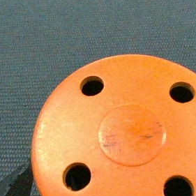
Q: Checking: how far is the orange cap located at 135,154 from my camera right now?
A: ~6.7 centimetres.
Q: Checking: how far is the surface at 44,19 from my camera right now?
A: ~20.8 centimetres.
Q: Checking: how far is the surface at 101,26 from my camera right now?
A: ~19.5 centimetres.
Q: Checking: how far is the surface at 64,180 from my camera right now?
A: ~7.0 centimetres.
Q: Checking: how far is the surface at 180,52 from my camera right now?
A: ~17.3 centimetres.
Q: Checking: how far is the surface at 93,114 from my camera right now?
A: ~7.3 centimetres.
